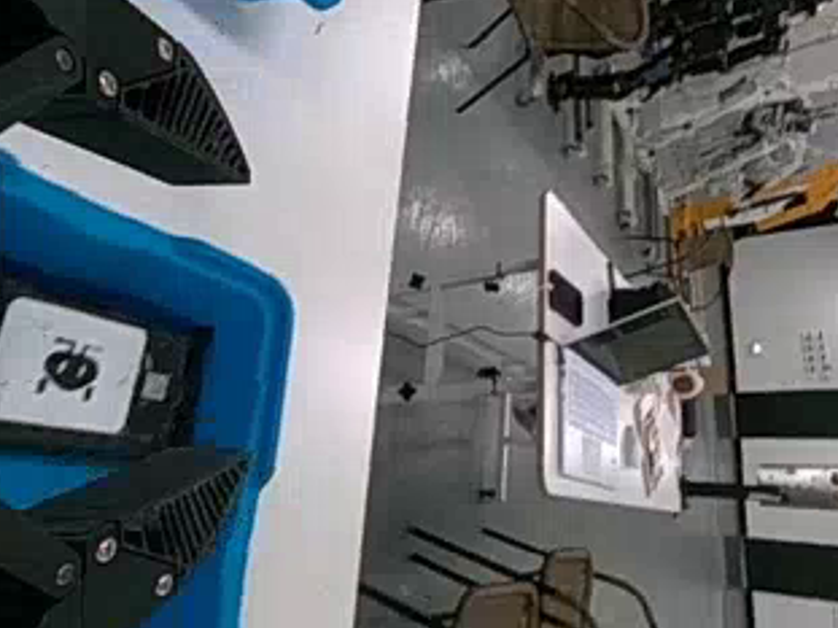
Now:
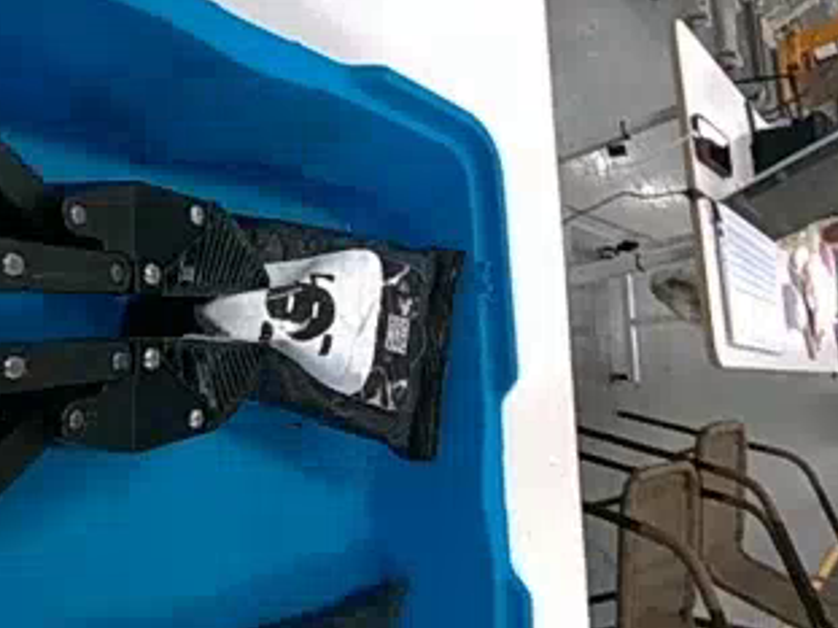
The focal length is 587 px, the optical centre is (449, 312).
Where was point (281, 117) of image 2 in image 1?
[115, 262]
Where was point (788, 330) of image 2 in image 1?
[625, 467]
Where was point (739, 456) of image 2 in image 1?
[585, 585]
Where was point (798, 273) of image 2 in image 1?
[643, 417]
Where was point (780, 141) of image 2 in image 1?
[630, 301]
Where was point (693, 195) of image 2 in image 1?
[541, 338]
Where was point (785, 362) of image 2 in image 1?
[619, 497]
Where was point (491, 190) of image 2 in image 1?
[280, 330]
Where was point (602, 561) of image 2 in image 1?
out of view
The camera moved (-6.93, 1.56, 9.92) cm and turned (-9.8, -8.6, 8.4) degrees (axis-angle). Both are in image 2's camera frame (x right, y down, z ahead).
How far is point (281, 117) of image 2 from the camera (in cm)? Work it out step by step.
In image 1: (115, 262)
Lens distortion: small
Without the rotation = (115, 262) rotated by (9.8, 8.6, -8.4) degrees = (207, 207)
Disparity in y = 207 - 117 = 90 px
Pixels from centre = 207 - 312 = -105 px
Depth = (focal length * move down - pixels from centre * move ahead) / disparity = (587 * 1.56 - (-105) * 9.92) / 90 = (915.72 - (-1041.6)) / 90 = 1957.32 / 90 = 21.7 cm
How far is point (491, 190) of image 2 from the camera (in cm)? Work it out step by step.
In image 1: (280, 330)
Lens distortion: small
Without the rotation = (280, 330) rotated by (9.8, 8.6, -8.4) degrees = (368, 248)
Disparity in x = 368 - 491 = -123 px
Pixels from centre = 368 - 449 = -81 px
Depth = (focal length * move right - pixels from centre * move ahead) / disparity = (587 * (-6.93) - (-81) * 9.92) / (-123) = (-4067.91 - (-803.52)) / (-123) = -3264.39 / (-123) = 26.5 cm
